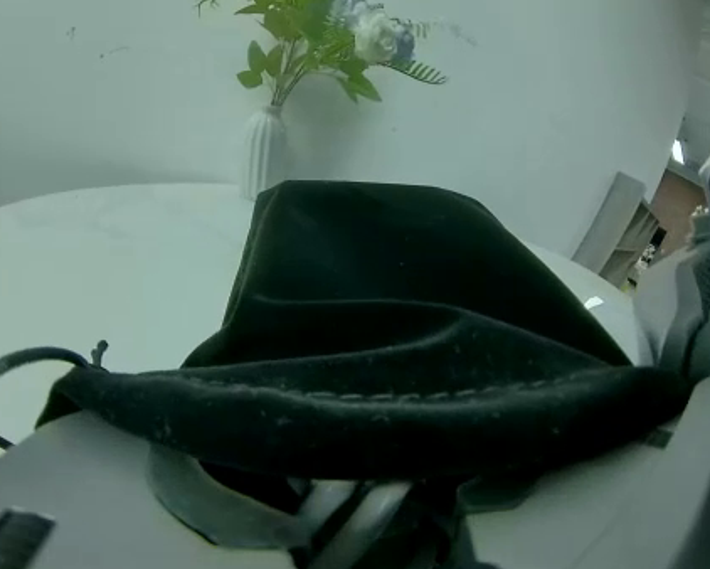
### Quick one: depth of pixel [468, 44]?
Roughly 29.7 cm.

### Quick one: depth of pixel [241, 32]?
Roughly 21.0 cm.

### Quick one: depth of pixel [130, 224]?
Roughly 21.8 cm.

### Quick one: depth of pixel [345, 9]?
Roughly 16.5 cm.

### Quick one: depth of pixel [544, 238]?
Roughly 73.1 cm.

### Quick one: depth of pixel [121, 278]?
Roughly 16.9 cm.

